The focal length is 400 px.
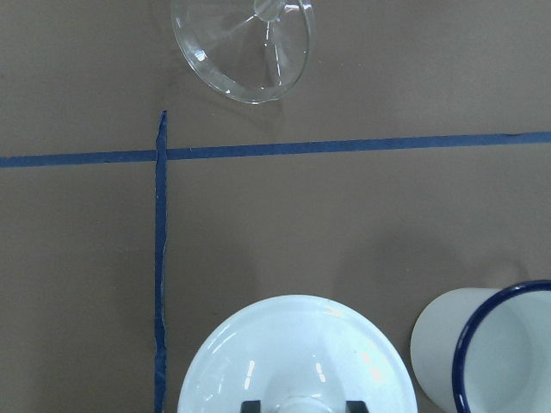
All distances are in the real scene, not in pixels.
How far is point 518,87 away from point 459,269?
170 millimetres

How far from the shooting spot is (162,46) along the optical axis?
1.176ft

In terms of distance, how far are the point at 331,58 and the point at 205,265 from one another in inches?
8.26

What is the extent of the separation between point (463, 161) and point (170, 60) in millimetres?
269

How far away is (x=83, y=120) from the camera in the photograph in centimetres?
34.8

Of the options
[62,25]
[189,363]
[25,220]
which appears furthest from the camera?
[62,25]

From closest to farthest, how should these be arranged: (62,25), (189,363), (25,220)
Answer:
(189,363), (25,220), (62,25)

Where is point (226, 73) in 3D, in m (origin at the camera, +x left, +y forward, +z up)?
(0.043, 0.353, 0.119)

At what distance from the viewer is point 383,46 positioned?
14.00 inches

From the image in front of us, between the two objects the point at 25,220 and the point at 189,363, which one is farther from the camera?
the point at 25,220

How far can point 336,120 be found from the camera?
1.132 feet

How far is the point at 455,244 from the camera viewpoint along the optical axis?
32.6 centimetres

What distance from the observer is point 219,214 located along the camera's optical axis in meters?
0.333

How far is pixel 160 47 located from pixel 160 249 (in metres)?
0.181

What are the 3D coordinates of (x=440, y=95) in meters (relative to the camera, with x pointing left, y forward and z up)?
(-0.143, 0.348, 0.099)

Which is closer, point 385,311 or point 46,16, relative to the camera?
point 385,311

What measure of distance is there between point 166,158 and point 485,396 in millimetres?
315

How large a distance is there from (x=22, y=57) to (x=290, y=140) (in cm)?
25.4

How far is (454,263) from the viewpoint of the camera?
1.063 feet

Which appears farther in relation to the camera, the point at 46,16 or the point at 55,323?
the point at 46,16

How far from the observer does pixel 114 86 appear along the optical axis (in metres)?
0.353

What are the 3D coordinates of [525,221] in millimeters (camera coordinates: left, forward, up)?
(-205, 329, -10)

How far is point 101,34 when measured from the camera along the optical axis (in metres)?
0.361
